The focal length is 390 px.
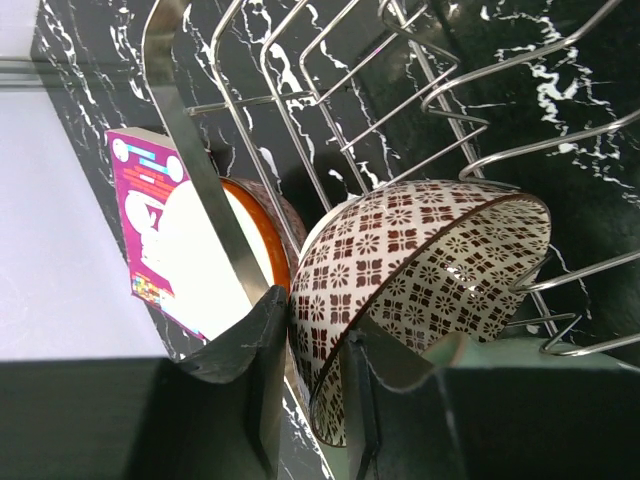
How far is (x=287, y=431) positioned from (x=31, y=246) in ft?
1.300

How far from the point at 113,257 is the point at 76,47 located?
0.877 feet

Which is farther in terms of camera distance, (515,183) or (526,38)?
(515,183)

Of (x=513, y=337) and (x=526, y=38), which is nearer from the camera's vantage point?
(x=526, y=38)

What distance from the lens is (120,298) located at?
540 mm

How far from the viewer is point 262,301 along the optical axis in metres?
0.124

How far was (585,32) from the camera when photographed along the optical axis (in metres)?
0.159

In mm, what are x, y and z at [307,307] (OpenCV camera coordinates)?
(-4, 19, 115)

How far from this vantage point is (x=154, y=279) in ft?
1.419

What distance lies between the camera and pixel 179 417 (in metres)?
0.036

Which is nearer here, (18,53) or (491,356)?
(491,356)

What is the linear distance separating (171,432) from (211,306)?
24.3cm

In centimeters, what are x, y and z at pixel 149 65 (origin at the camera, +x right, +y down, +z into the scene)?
(-6.9, -7.2, 15.5)

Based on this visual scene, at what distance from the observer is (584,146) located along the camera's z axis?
0.561ft

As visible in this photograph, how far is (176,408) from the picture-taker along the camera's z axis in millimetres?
35

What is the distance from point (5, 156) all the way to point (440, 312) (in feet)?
1.918

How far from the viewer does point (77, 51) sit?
0.446 metres
